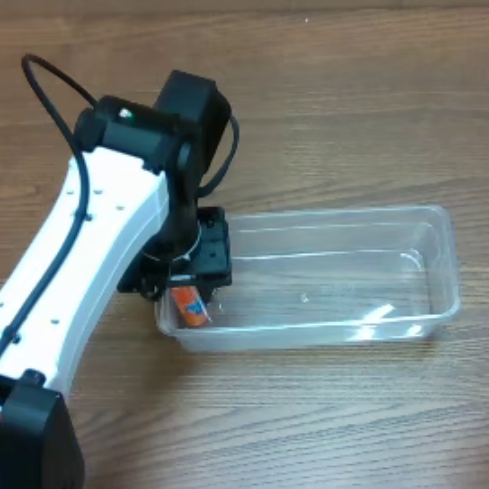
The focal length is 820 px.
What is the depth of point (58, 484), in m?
0.47
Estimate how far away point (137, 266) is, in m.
0.72
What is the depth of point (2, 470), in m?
0.45
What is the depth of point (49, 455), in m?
0.44
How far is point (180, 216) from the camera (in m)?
0.64
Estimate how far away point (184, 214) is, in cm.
64.3
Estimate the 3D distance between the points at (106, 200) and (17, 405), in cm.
14.9
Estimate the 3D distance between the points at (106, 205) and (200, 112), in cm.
15.5
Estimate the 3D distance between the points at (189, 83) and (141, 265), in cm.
16.7
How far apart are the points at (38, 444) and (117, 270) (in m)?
0.14
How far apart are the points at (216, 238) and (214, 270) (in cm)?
3.1
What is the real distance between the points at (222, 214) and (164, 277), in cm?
7.8
